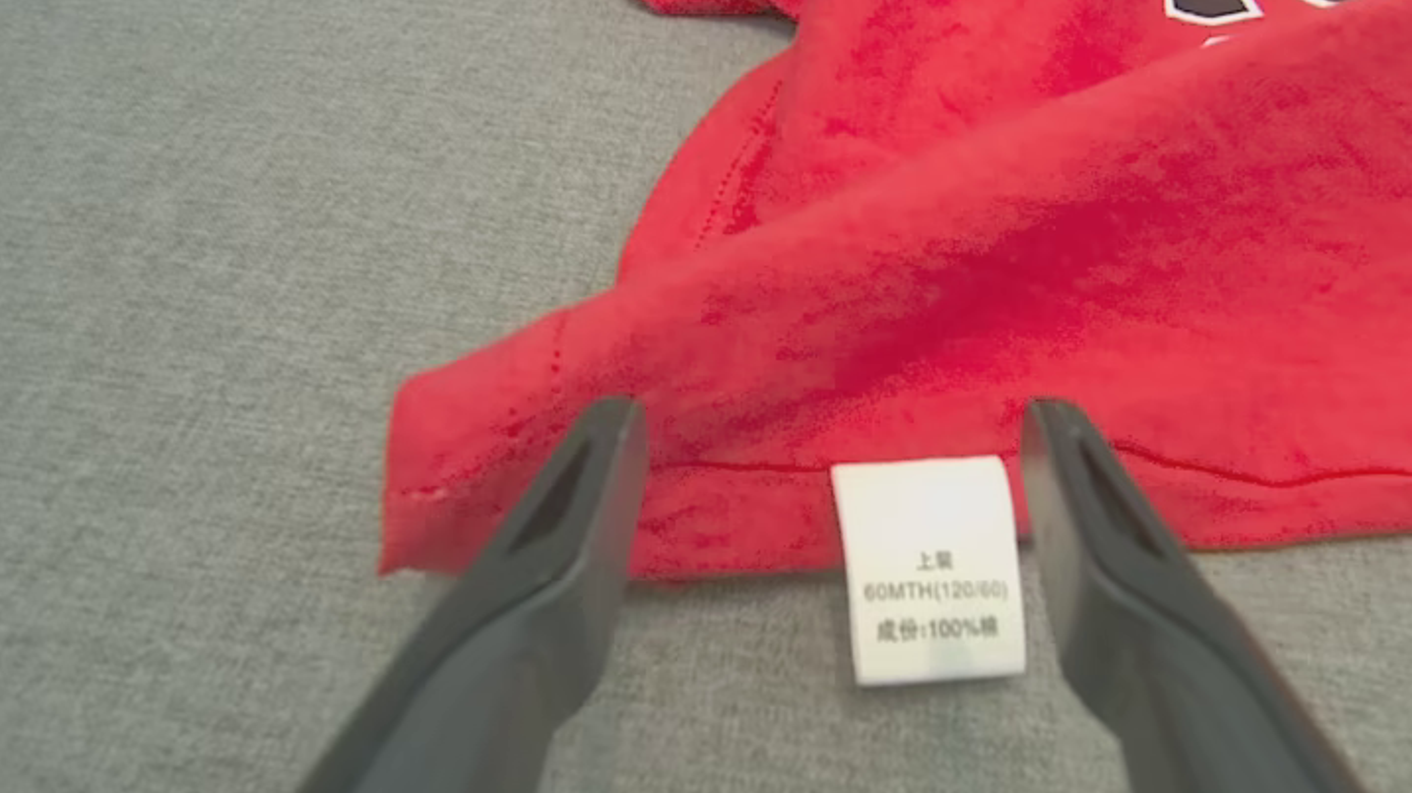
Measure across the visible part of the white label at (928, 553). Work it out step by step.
Actual span ≈ 3.1 cm
Endpoints: (918, 460), (942, 679)
Span in pixels = sqrt((942 - 918)^2 + (679 - 460)^2) = 220 px
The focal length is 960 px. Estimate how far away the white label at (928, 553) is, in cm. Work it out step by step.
Distance from the camera = focal length * actual span / span in pixels = 960 * 3.1 / 220 = 13.5 cm
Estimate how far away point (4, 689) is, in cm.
12.2
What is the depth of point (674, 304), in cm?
13.6
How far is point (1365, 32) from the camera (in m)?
0.183
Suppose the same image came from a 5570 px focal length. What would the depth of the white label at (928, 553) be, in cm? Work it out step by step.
Distance from the camera = focal length * actual span / span in pixels = 5570 * 3.1 / 220 = 78.5 cm
